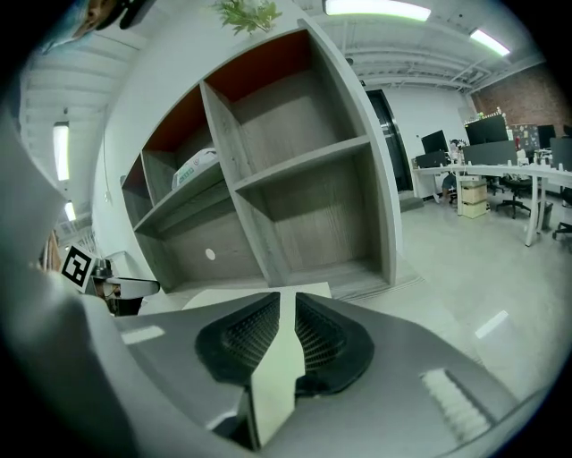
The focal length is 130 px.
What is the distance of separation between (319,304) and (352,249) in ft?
1.04

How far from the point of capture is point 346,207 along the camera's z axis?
0.33m

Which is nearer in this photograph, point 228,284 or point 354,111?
point 354,111

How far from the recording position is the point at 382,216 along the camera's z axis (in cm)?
21.1

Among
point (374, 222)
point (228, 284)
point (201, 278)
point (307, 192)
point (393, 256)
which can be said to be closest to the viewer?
point (393, 256)

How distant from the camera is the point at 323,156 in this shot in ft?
0.63

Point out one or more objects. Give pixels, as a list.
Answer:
- panel [268,384]

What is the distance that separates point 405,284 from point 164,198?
0.61m

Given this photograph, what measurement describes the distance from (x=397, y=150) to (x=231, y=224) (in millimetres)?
3375

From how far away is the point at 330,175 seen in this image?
0.31 meters

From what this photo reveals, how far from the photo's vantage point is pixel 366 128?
0.16 m

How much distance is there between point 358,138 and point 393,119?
3.32 meters

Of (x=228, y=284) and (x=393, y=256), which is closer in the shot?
(x=393, y=256)

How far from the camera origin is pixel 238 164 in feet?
0.88

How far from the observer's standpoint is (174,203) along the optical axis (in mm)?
359

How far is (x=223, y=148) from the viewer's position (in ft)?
0.75

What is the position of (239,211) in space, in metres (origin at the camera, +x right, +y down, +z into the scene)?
(-0.095, -0.028, 0.246)

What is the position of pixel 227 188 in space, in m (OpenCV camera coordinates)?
(-0.183, -0.111, 0.367)
